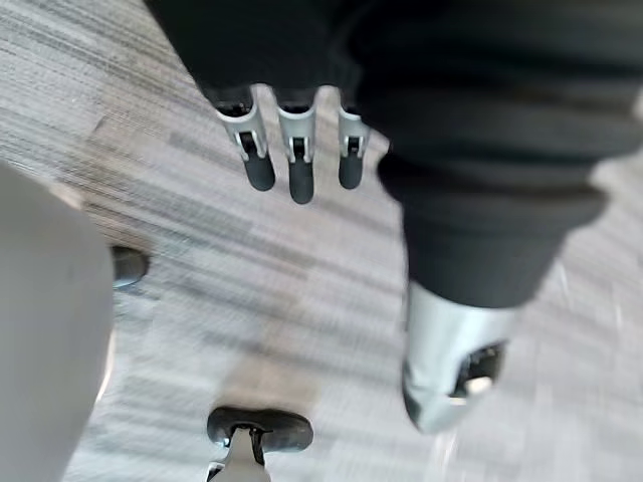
Give the depth of the spot at <627, 283> relative to the camera.
Answer:
Around 101.8 cm.
How much distance separates the camera from the spot at <206, 72>?
Answer:
Around 7.5 cm.
depth of the spot at <181, 246>
Answer:
Around 52.6 cm.
Report the depth value at the spot at <287, 354>.
Answer:
Around 57.8 cm.
What depth would a depth sensor at the camera report for the spot at <573, 105>?
Answer:
Around 5.9 cm.
How far off is the spot at <299, 378> from whoever took this picture?
Answer:
Around 58.4 cm.
Give me the range from the camera to the spot at <386, 353>.
Answer:
Around 64.6 cm.
how far between the spot at <206, 72> and the spot at <386, 353>
Answer:
Around 64.6 cm.
